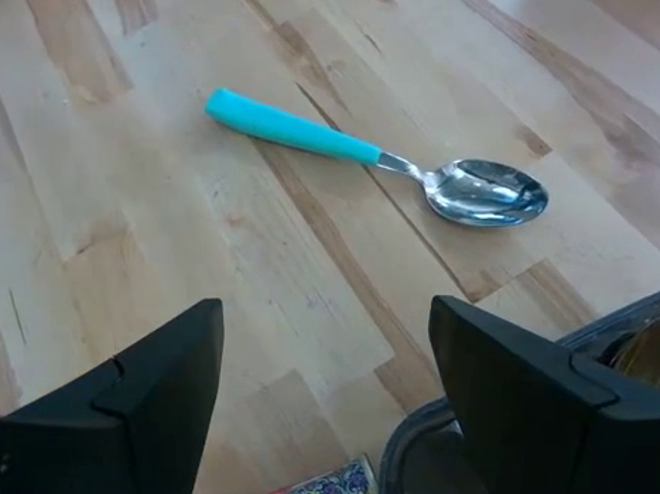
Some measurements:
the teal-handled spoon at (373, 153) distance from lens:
0.25 m
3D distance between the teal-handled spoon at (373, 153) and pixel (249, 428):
0.15 m
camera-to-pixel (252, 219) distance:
0.25 m
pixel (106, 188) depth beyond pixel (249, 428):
0.06 m
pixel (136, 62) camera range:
0.31 m
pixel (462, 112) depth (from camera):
0.27 m
